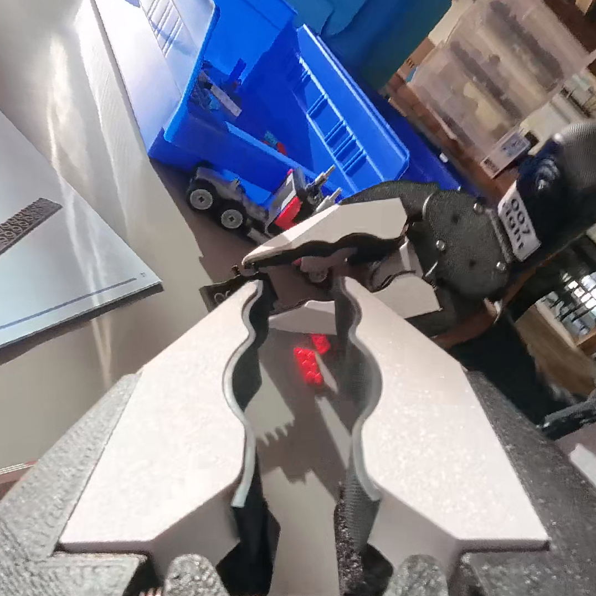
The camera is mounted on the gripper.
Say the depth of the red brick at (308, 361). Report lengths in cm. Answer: That's 27.3 cm.
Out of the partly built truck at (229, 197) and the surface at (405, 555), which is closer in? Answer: Closer: the surface at (405, 555)
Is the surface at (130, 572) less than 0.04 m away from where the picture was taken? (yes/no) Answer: No.
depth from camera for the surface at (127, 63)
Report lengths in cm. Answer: Close to 35.5 cm.
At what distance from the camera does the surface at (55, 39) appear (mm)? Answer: Around 338 mm.
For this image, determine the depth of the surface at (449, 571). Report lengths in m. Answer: 0.061 m.
